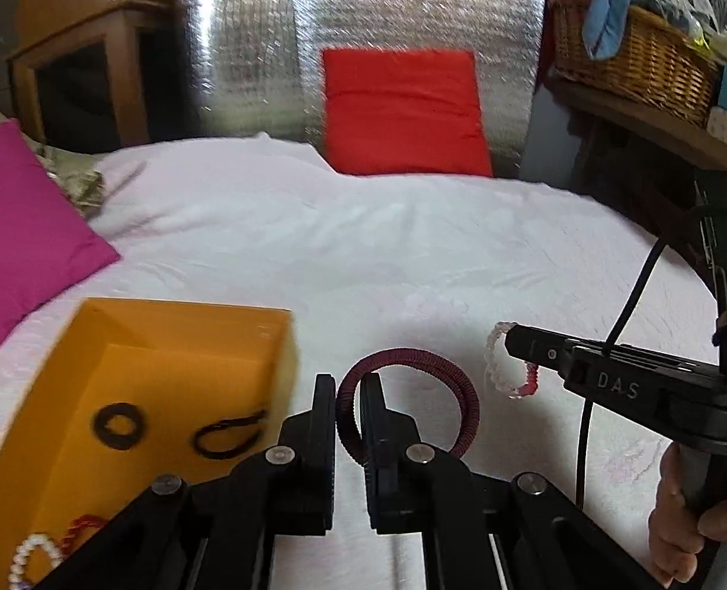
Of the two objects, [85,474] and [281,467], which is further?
[85,474]

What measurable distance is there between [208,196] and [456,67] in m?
0.72

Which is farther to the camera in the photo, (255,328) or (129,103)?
(129,103)

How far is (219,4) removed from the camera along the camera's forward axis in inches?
26.96

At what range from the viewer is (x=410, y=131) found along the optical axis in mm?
777

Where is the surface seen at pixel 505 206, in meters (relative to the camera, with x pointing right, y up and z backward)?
(0.249, 0.153, -0.591)

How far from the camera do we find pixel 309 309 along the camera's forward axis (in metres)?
0.36

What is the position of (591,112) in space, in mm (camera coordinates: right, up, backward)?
(595, 463, -713)

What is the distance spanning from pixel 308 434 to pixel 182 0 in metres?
1.12

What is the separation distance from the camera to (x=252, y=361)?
0.29 metres

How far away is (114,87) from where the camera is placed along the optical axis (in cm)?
61.9

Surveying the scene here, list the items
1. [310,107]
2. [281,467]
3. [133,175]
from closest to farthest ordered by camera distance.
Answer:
[281,467] < [133,175] < [310,107]

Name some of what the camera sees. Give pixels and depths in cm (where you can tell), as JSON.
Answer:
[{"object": "silver foil panel", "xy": [253, 44], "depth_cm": 77.9}, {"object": "open orange box", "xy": [46, 406], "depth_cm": 19.7}, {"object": "wicker basket", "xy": [639, 56]}, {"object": "white bead bracelet", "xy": [34, 557]}, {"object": "dark red corded bracelet", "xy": [437, 364]}, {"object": "red cushion", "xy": [402, 112], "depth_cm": 78.2}]

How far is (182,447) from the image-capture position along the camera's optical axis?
8.93 inches

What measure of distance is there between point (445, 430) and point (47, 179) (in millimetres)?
638

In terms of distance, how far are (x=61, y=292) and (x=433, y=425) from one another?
489 mm

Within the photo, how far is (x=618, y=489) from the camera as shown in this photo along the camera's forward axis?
0.20 meters

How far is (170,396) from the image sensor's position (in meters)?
0.26
